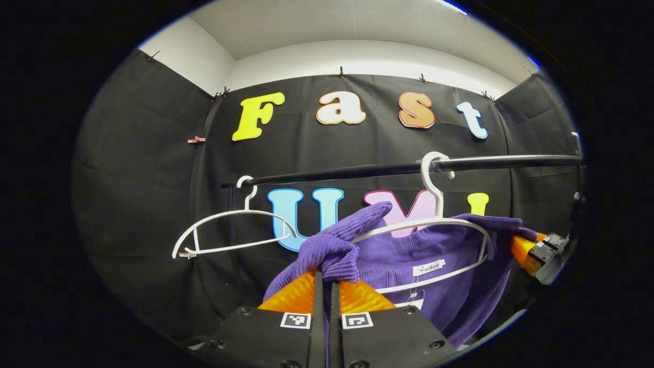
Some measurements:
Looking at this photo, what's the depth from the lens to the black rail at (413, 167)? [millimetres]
about 203 millimetres
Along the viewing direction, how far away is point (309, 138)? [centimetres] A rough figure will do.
about 77 centimetres
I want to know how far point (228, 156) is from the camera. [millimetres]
about 789 millimetres
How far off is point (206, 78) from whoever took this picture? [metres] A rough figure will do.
about 0.94 metres
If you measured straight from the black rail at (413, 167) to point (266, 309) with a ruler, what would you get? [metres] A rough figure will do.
about 0.23 metres
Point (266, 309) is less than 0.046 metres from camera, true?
no
